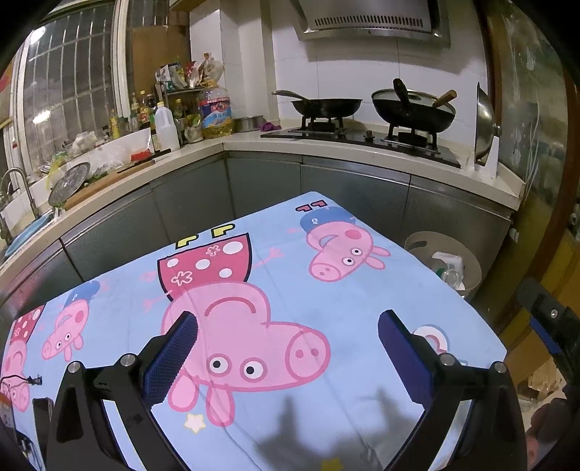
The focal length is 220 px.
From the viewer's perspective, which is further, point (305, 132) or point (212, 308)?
point (305, 132)

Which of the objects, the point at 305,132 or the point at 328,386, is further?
the point at 305,132

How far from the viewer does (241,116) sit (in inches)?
46.87

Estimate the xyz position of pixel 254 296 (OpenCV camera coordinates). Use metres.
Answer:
(-0.051, 0.076, 0.340)

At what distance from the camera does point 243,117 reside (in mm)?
1081

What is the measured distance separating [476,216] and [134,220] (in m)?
1.12

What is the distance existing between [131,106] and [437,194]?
155.5cm

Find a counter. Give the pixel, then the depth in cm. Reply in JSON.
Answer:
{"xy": [363, 149], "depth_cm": 60.4}

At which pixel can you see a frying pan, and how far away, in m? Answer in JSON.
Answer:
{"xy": [326, 105], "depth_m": 0.719}

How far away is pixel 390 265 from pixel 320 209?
0.23 metres

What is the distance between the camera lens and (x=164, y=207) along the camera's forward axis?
2.446 ft

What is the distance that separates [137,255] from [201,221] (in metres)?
0.33

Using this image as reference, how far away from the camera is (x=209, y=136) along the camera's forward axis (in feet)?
3.34

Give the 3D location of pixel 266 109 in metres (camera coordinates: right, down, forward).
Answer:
(-0.122, -0.832, 1.141)

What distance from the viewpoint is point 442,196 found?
52.2cm

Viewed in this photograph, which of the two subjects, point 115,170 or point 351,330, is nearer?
point 351,330

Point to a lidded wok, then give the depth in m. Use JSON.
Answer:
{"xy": [413, 109], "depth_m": 0.500}

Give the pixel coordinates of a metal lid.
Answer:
(488,123)

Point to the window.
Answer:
[69, 83]

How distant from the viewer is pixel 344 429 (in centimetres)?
18.2

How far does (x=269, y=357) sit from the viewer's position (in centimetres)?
26.1

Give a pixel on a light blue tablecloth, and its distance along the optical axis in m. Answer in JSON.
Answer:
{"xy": [326, 308], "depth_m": 0.318}

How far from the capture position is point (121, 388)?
48mm
